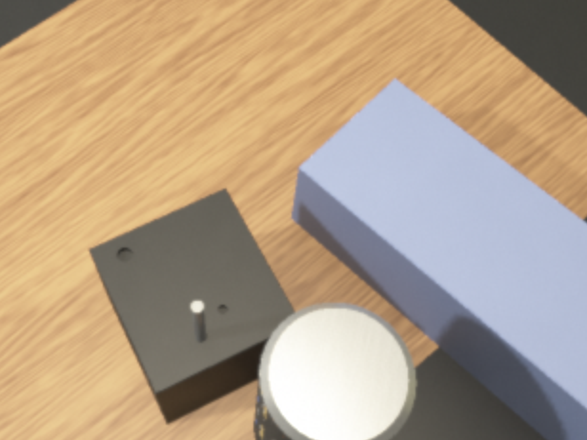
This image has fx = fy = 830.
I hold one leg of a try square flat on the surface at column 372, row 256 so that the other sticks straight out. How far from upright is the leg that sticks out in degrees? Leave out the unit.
90
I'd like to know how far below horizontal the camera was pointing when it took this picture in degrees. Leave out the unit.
65
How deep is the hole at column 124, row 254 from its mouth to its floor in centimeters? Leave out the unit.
0.4
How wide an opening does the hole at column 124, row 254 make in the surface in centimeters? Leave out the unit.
0.8
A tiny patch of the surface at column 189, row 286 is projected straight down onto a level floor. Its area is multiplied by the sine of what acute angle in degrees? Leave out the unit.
90
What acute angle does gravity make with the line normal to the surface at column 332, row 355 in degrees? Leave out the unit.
0
